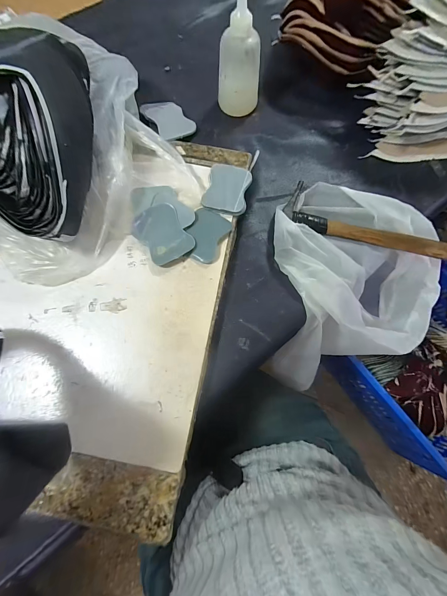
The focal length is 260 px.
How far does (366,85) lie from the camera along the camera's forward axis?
39.3 cm

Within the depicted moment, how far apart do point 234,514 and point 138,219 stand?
1.130ft

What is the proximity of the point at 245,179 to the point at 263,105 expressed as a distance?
0.174 metres

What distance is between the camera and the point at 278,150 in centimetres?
41.2

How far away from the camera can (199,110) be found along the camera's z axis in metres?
0.431

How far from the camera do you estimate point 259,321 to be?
0.334 meters

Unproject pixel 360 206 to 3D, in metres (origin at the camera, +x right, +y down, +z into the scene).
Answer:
(0.186, -0.124, 0.352)

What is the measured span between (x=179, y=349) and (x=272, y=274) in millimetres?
158

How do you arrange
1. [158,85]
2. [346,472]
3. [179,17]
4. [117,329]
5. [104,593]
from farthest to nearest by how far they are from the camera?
[104,593] > [179,17] > [158,85] > [346,472] > [117,329]

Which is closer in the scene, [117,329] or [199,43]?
[117,329]

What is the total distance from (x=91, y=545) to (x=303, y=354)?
986mm

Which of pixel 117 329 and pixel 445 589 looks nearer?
pixel 445 589

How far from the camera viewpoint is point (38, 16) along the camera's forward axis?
1.262 ft

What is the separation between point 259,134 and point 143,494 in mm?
509

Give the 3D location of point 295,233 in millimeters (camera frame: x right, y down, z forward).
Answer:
(91, -83, 330)

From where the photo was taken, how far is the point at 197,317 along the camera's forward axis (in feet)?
1.042

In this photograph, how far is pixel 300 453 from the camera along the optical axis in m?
0.359

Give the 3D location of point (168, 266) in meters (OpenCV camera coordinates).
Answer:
(-0.071, -0.040, 0.333)

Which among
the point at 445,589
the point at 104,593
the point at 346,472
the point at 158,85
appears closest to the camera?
the point at 445,589

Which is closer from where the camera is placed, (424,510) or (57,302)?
(57,302)

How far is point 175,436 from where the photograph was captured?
0.904 ft

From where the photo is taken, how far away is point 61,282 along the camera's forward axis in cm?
32.4

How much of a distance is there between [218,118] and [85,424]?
0.478m
